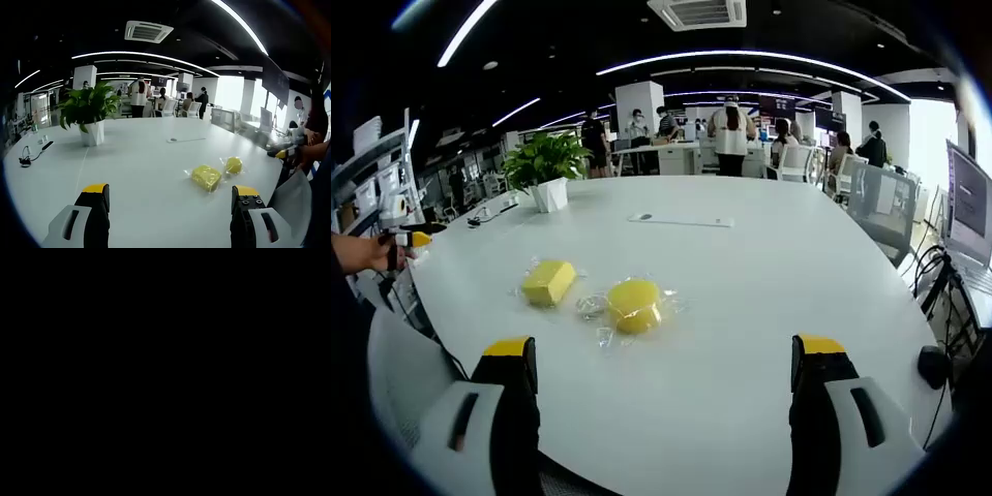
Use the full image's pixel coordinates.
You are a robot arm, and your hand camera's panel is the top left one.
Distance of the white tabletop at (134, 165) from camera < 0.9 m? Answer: Yes.
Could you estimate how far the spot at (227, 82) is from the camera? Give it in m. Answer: Approx. 4.50 m.
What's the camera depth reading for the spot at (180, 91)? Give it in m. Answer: Approx. 3.54 m.
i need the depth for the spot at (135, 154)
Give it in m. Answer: Approx. 0.47 m.
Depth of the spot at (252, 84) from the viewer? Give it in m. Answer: Approx. 3.35 m.
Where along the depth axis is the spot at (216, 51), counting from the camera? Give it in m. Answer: Approx. 2.74 m.
